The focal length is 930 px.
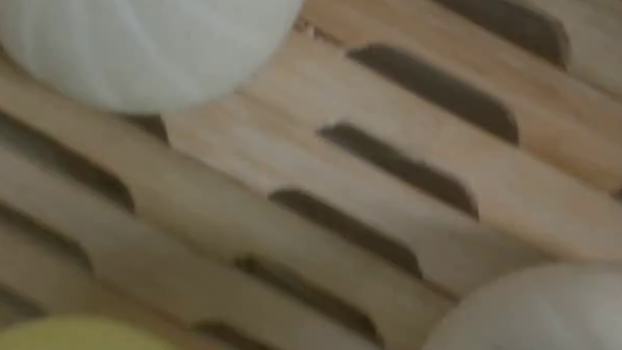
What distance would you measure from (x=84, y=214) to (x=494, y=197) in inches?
2.83

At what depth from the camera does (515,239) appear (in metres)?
0.16

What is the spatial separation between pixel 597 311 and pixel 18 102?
10.2cm

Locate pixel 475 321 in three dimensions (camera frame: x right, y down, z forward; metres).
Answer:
(0.023, 0.021, 0.133)

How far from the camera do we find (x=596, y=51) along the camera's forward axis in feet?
0.52

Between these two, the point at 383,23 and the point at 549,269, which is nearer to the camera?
the point at 549,269

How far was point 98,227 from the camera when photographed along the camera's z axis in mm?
166

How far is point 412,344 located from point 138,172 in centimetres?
5.7

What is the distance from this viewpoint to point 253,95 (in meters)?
0.16

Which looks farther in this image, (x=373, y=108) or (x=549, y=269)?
(x=373, y=108)

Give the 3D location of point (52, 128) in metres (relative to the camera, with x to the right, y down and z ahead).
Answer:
(-0.046, -0.008, 0.165)

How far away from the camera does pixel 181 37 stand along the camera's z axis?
137 millimetres

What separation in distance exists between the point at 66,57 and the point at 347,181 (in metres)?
0.05

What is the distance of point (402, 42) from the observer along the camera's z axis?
160 mm

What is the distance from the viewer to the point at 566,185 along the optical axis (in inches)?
6.28

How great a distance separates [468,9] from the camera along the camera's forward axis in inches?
6.27

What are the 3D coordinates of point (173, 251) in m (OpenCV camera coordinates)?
(-0.024, 0.014, 0.165)

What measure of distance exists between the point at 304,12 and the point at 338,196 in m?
0.03

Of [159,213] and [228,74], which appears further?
[159,213]

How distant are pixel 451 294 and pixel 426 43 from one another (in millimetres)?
42

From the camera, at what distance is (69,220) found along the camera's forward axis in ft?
0.55
